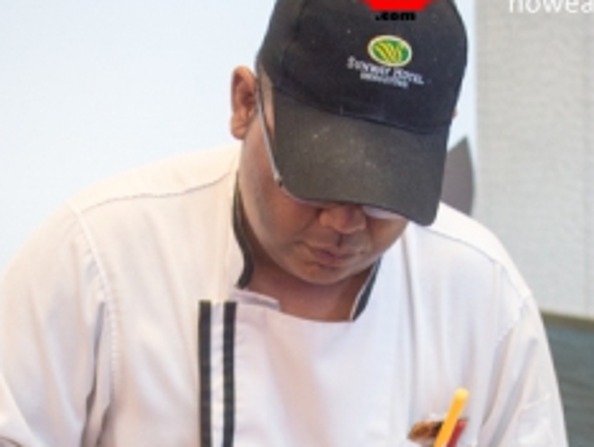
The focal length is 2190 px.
Based on this photo, what's the distance between the eyeglasses at (310, 201) and the black baseball cap at (361, 95), in metres? Tell me briefly. Estimated: 0.1 m.
